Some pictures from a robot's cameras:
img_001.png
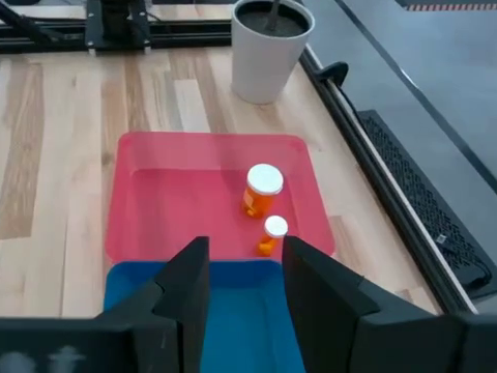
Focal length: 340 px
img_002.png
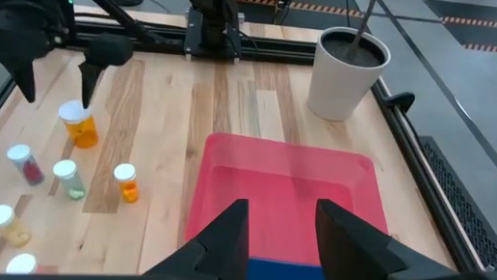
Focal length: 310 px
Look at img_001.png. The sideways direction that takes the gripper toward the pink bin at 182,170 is left.
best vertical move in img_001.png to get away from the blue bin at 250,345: up
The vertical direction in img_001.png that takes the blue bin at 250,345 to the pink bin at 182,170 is up.
